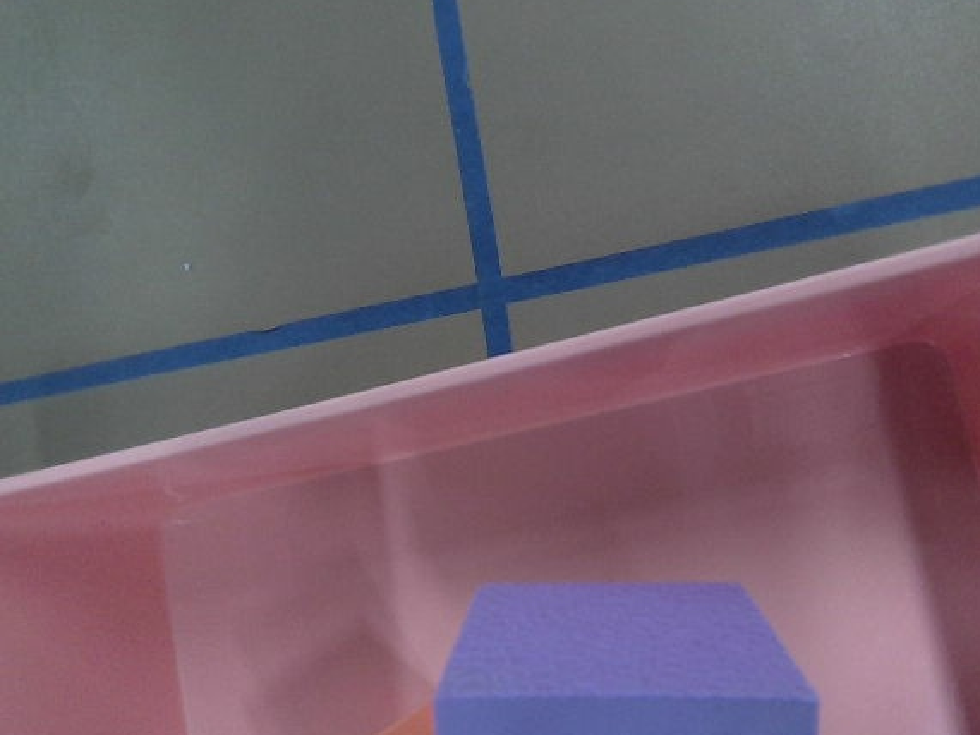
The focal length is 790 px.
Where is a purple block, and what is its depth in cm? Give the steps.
Position in the image: (586, 691)
Edges: (438, 692), (814, 692)
Size in pixels = 814 - 438 = 376 px
Actual size: about 4.9 cm
Distance from the camera = focal length * actual size / size in pixels = 790 * 4.9 / 376 = 10.3 cm
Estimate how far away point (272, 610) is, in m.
0.307
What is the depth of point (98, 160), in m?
0.342
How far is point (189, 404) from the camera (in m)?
0.323
